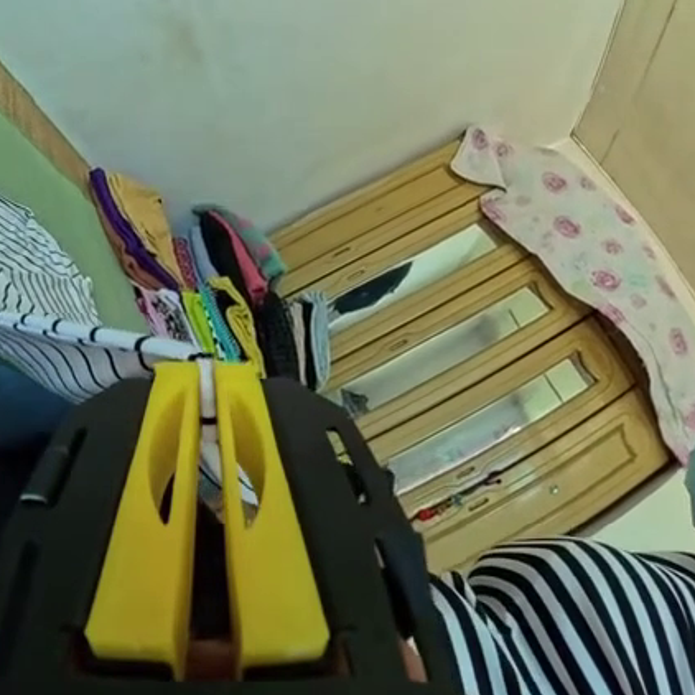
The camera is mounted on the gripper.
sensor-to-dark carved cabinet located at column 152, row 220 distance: not found
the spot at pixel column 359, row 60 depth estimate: 7.3 feet
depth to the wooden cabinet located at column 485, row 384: 9.2 feet
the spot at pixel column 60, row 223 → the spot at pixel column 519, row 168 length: 9.7 feet
